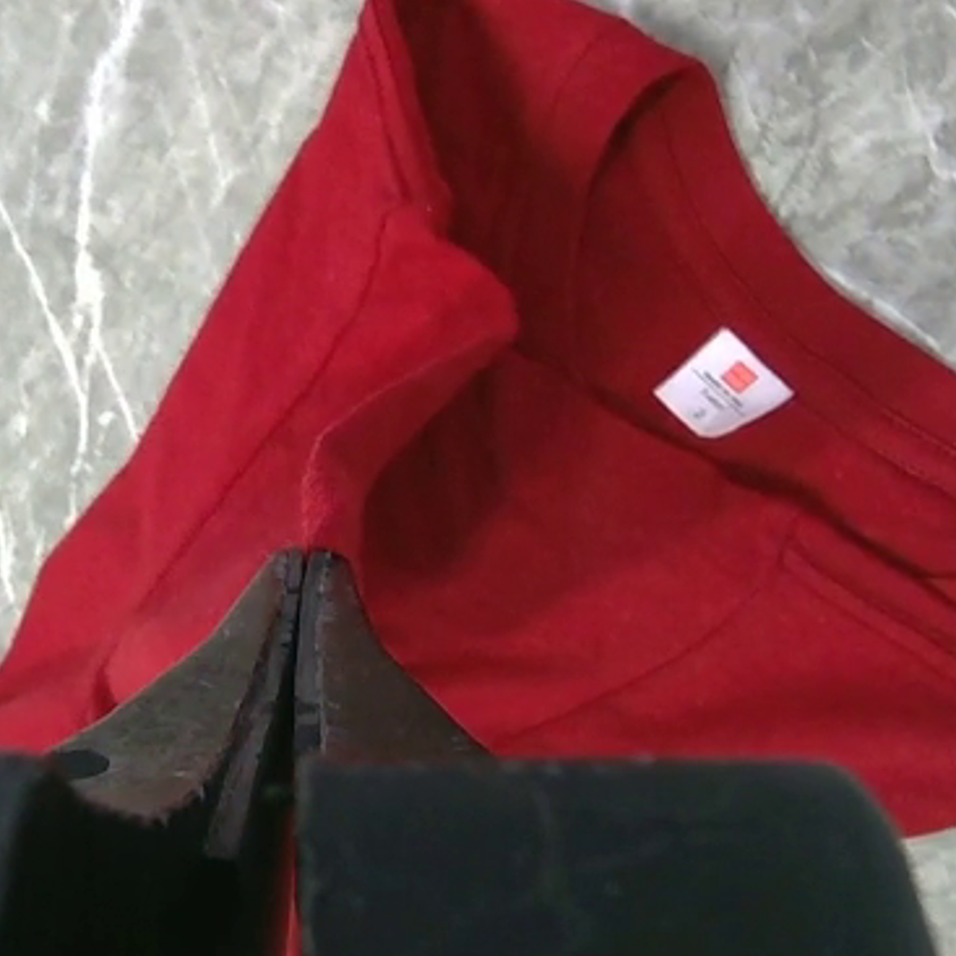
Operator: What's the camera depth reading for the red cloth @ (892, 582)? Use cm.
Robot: 26
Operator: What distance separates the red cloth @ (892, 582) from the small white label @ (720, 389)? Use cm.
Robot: 6
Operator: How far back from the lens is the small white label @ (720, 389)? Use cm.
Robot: 27
